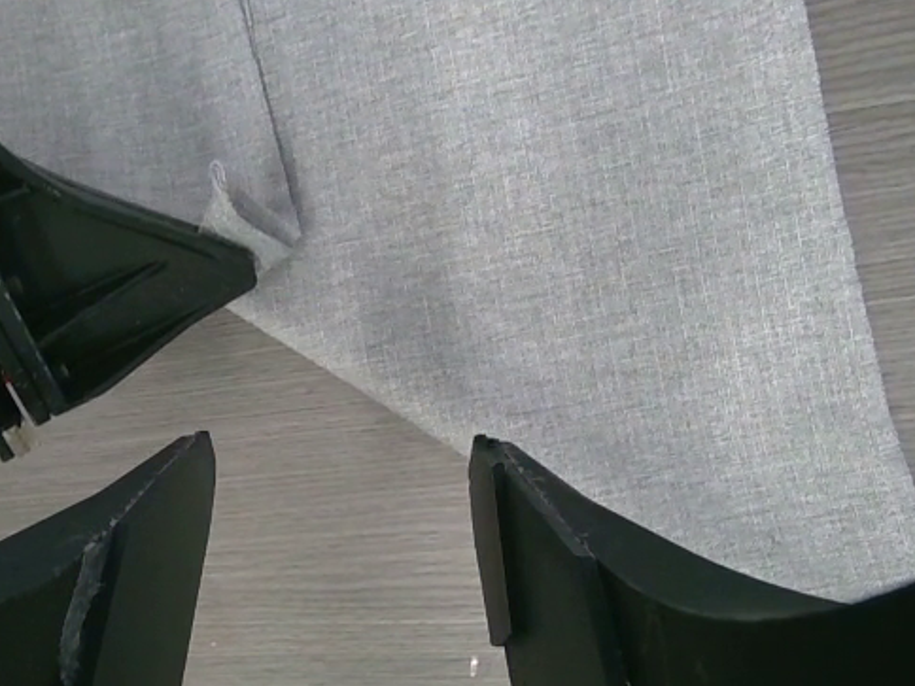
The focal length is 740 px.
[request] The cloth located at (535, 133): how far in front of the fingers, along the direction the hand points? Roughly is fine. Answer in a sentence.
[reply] Only counting the approach direction, the cloth located at (535, 133) is forward of the fingertip plane by 15 centimetres.
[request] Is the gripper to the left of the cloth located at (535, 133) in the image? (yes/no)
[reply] Yes.
